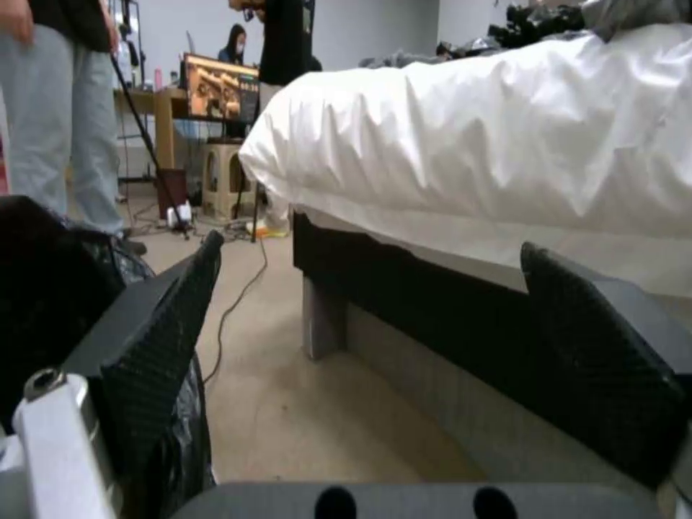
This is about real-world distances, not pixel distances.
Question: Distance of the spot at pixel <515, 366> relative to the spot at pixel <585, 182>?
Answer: approx 215 mm

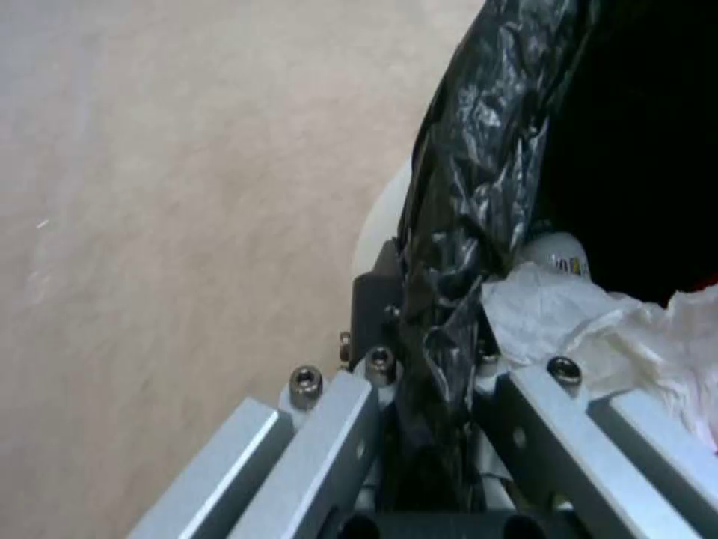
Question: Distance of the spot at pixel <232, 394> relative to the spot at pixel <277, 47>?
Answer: approx 588 mm

